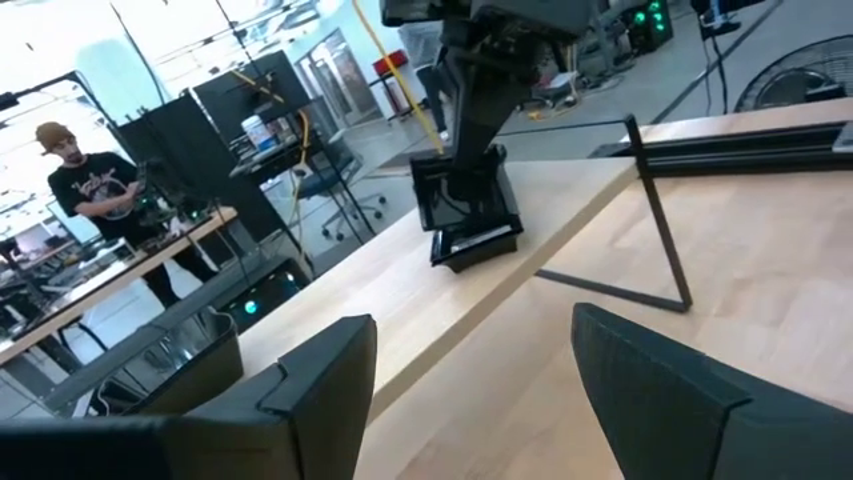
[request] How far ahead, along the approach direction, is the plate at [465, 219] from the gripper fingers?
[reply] The approach depth from the fingertips to the plate at [465, 219] is about 20.2 cm.
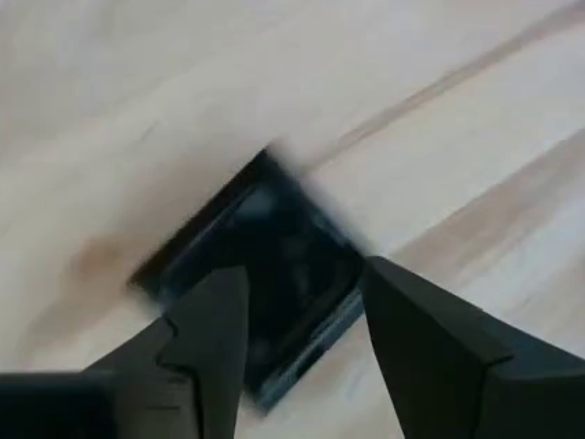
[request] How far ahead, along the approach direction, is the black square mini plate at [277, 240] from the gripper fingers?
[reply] The approach depth from the fingertips to the black square mini plate at [277, 240] is about 2.8 cm.
